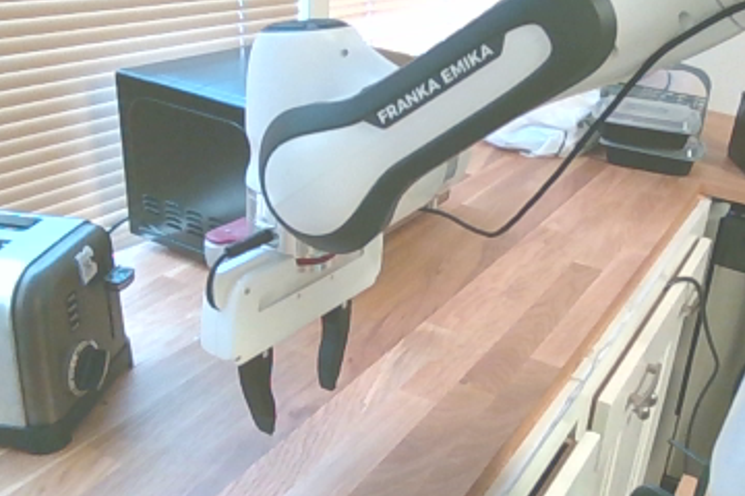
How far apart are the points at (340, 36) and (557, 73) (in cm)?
21.1
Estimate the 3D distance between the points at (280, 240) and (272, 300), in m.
0.05
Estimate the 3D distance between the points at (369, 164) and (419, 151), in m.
0.03
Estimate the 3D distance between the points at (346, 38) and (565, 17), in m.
0.21
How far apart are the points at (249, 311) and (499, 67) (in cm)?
29.3
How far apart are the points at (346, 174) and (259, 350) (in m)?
0.23
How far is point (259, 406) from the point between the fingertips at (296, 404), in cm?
5.9
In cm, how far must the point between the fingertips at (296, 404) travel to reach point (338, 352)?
6.1
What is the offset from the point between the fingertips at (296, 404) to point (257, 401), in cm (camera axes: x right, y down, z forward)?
-2.0, -1.1, -5.7
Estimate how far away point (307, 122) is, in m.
0.51
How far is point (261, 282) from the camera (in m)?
0.63
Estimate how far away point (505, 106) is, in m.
0.47
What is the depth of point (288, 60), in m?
0.59
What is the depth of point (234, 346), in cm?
62.9
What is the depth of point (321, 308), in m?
0.72
